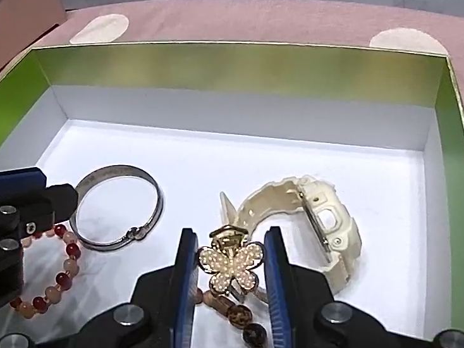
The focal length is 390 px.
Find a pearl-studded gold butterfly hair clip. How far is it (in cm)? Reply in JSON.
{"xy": [230, 259], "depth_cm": 12.2}
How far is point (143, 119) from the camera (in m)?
0.275
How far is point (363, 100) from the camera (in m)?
0.212
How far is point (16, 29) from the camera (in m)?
0.402
